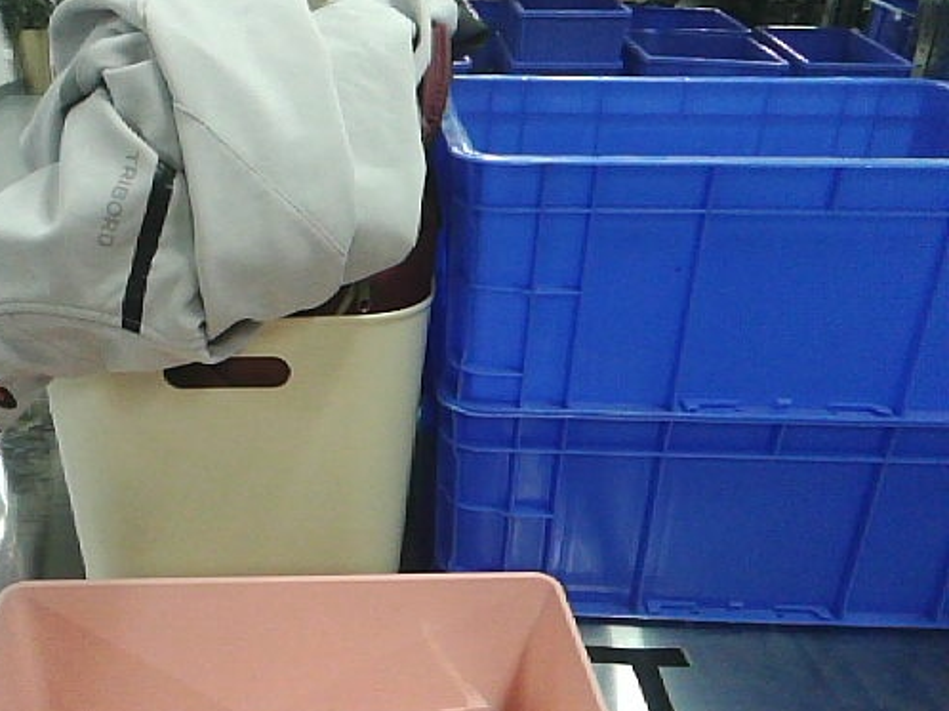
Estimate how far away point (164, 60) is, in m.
0.45
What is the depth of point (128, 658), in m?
0.56
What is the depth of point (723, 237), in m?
0.55
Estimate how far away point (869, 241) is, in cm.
54.4
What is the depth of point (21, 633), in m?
0.54
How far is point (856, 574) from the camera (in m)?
0.64
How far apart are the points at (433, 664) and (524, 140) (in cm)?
47.9
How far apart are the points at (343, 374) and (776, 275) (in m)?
0.27
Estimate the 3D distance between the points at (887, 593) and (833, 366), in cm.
18.5
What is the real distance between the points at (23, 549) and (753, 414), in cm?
54.9
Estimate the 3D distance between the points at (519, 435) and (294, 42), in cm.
27.6
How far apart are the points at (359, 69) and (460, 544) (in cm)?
32.2
